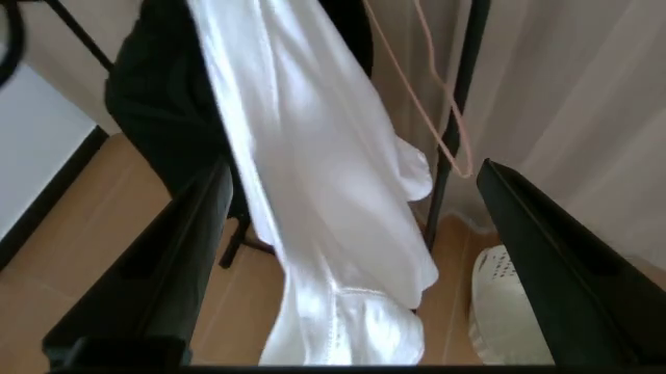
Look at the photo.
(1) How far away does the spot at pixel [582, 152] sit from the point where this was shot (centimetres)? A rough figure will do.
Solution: The distance from the camera to the spot at pixel [582, 152] is 83 cm.
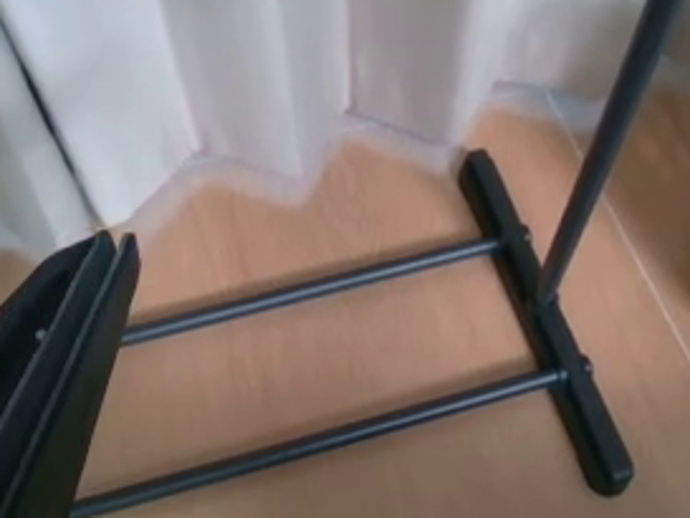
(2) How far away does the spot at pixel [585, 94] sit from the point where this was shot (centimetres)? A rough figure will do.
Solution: The distance from the camera to the spot at pixel [585, 94] is 102 cm.
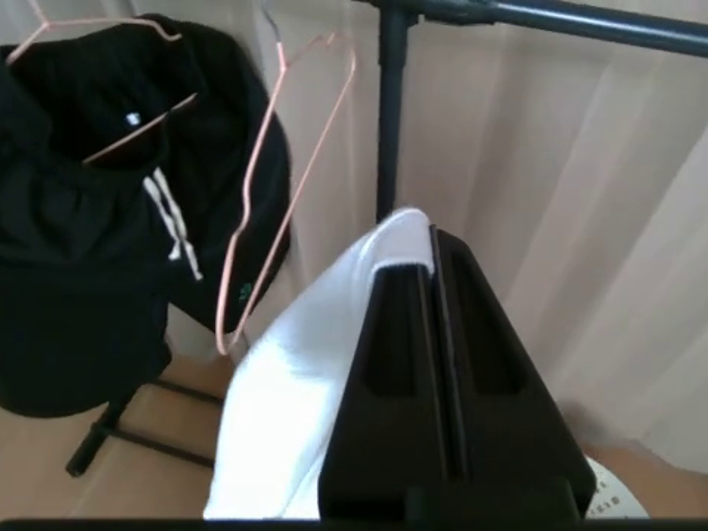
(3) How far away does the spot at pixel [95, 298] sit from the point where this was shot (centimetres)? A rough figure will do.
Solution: The distance from the camera to the spot at pixel [95, 298] is 68 cm.
